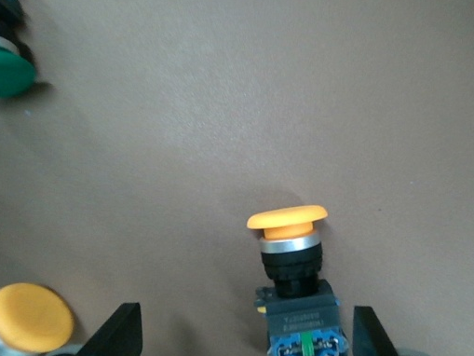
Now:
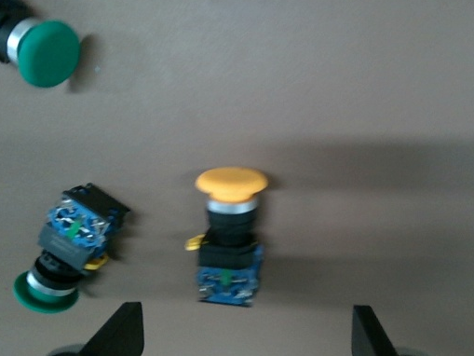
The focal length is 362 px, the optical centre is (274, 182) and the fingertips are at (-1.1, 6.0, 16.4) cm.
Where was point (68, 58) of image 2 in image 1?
[8, 86]
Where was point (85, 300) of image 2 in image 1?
out of view
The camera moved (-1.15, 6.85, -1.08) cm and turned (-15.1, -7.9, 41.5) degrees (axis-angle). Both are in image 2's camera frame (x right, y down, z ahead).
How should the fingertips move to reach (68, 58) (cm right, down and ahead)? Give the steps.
In image 1: (8, 86)
Lens distortion: small
With the camera's turn undone = (8, 86) rotated by (15.1, 7.9, -41.5) degrees = (40, 179)
Shift in y = 179 - 58 = 121 px
Pixels from centre = 179 - 182 = -3 px
Depth = (focal length × move down - pixels from centre × move ahead) / shift = (362 × 6.85 - (-3) × (-1.08)) / 121 = (2479.7 - 3.24) / 121 = 2476.46 / 121 = 20.5 cm
Right of the camera ≈ -11.8 cm
Down from the camera ≈ -7.1 cm
From the fingertips = (right, down, depth) - fingertips = (-11.8, -7.1, 20.5) - (-1.1, 6.0, 16.4) = (-10.7, -13.1, 4.1) cm
Between the fingers? no
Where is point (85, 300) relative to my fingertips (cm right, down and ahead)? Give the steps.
In image 1: out of view, so can't triangulate
Estimated depth ≈ 25.7 cm
Right of the camera ≈ -13.6 cm
Down from the camera ≈ 8.5 cm
From the fingertips = (right, down, depth) - fingertips = (-13.6, 8.5, 25.7) - (-1.1, 6.0, 16.4) = (-12.5, 2.5, 9.3) cm
Between the fingers? no
